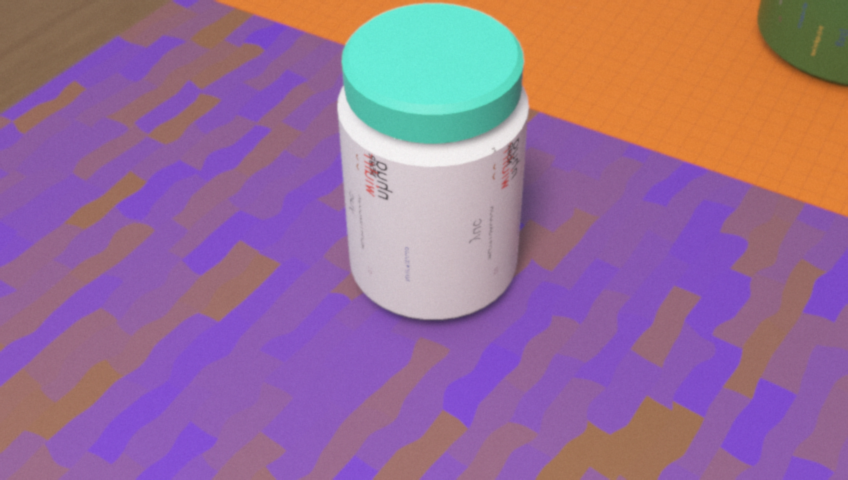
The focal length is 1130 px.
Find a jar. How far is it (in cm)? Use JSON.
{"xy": [433, 158], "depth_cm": 34.0}
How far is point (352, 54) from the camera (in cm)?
34.6
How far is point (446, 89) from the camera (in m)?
0.334
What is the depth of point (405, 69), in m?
0.341
